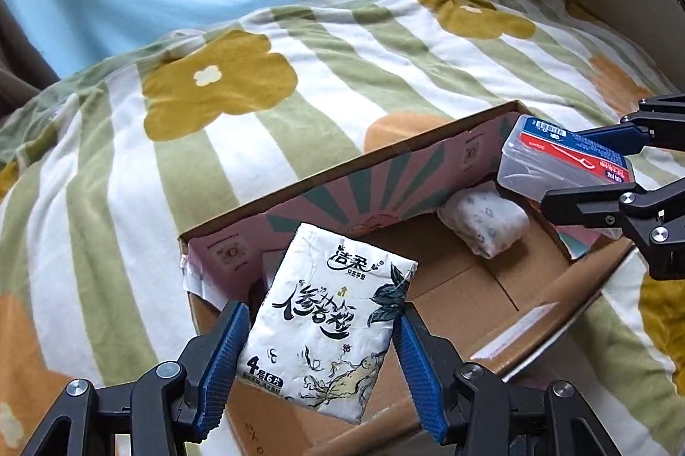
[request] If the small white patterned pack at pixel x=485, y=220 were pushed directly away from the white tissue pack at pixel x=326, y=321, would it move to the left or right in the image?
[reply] right
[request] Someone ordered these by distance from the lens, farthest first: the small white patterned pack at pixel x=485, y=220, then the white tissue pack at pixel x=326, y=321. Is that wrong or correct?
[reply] correct
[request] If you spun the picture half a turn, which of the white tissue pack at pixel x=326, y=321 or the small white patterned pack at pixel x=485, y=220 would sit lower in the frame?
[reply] the small white patterned pack
